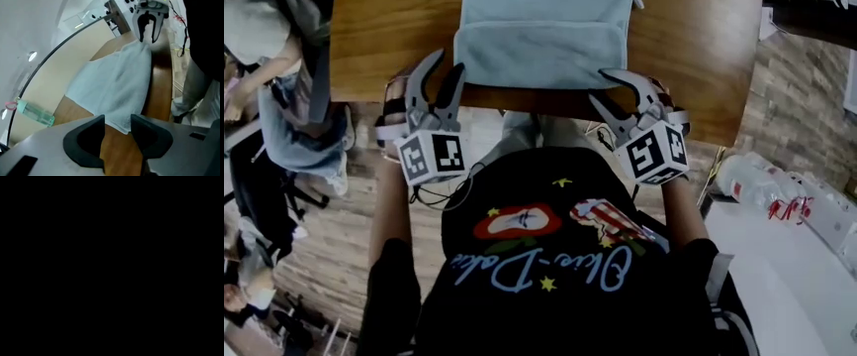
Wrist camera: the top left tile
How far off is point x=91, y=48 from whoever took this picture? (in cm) Maybe 60.3 centimetres.
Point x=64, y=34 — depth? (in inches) About 89.3 inches from the camera.
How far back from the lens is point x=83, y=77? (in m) I'd say 0.431 metres.
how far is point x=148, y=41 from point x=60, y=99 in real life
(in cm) I get 66.5 centimetres.
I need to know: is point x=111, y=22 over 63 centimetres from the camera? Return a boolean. True
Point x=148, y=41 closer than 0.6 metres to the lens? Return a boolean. True
